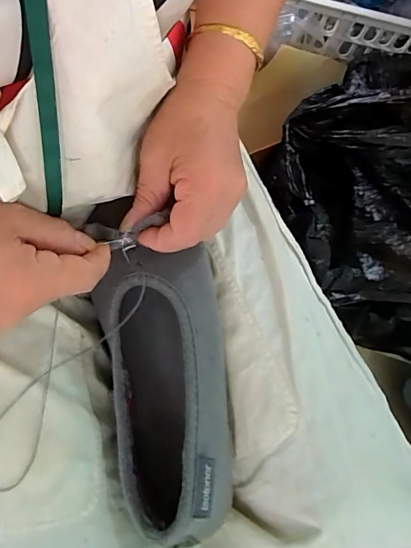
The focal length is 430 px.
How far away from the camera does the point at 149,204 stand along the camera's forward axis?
11.79 inches

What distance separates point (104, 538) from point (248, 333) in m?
0.153

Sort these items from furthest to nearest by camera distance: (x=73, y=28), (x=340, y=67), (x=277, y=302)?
(x=340, y=67) > (x=277, y=302) > (x=73, y=28)

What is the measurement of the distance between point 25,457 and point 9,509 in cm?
2.9

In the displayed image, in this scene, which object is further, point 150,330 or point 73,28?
point 150,330

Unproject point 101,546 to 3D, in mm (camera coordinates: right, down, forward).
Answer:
(-66, 155, 294)

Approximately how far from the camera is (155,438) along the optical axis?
34.9 centimetres

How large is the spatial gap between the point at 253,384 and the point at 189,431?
5.8 centimetres

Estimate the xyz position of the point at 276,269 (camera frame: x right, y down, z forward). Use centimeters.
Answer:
(5.0, -0.9, 34.7)

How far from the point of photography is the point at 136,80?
0.722ft

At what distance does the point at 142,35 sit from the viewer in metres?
0.191

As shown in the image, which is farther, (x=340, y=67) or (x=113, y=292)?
(x=340, y=67)

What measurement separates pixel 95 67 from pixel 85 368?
225mm

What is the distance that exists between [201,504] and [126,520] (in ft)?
0.172

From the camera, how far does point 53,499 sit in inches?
11.26

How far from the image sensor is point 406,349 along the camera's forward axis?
66.8 centimetres

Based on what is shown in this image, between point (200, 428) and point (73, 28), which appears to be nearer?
point (73, 28)

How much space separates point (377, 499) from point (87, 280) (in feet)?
0.734

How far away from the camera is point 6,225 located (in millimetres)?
243

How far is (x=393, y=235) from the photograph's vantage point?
2.134 ft

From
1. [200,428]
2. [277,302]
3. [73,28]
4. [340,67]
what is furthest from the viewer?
[340,67]

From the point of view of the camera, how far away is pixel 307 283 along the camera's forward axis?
367 mm

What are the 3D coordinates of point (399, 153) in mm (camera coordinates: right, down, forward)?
(252, -167, 595)
